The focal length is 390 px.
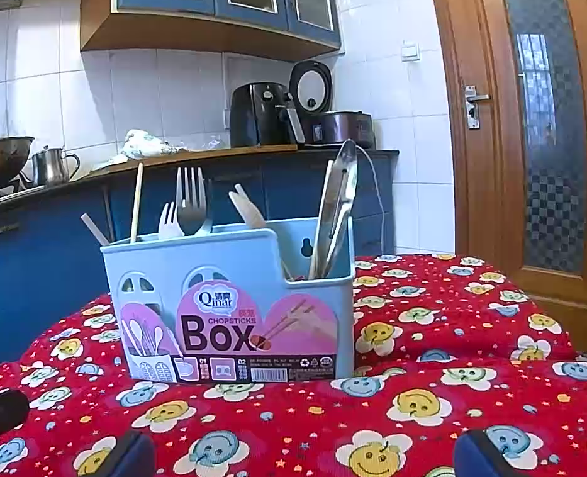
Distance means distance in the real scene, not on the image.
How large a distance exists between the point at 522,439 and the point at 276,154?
1.063 meters

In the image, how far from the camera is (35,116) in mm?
1040

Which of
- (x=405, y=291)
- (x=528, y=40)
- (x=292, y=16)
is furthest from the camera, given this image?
(x=292, y=16)

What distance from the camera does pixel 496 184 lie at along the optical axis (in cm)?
136.1

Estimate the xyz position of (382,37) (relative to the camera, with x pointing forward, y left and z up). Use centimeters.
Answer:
(156.4, -38.6, 93.9)

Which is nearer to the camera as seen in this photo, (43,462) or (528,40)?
(43,462)

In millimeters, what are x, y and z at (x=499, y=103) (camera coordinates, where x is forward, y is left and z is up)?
(1285, -774, 565)

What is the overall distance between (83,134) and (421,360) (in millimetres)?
1304

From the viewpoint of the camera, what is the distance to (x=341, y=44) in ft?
5.579

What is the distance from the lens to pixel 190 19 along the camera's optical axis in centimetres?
114.1

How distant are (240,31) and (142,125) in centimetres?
51.5

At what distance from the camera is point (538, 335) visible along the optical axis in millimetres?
282

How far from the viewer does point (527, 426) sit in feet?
0.552

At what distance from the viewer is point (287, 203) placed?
3.972ft

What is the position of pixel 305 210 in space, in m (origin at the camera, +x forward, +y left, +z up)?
(1.271, -0.039, 0.093)

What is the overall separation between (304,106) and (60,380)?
5.269 ft

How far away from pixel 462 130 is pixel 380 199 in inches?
18.00

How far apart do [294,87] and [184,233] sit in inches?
57.73

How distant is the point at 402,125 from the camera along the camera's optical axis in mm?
1602

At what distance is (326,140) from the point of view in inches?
62.24

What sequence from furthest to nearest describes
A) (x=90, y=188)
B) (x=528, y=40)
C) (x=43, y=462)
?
1. (x=528, y=40)
2. (x=90, y=188)
3. (x=43, y=462)

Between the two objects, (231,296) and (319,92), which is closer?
(231,296)

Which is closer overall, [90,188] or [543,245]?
[90,188]
